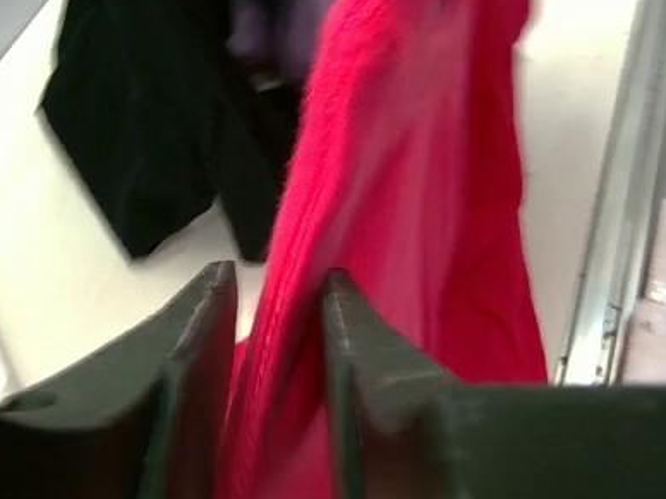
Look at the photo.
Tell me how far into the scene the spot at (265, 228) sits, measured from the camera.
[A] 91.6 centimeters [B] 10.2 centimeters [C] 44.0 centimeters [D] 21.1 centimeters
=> [C]
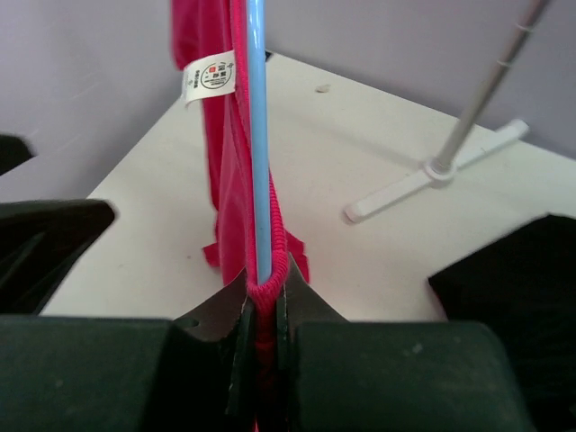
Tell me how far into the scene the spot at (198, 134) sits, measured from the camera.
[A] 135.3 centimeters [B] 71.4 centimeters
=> [B]
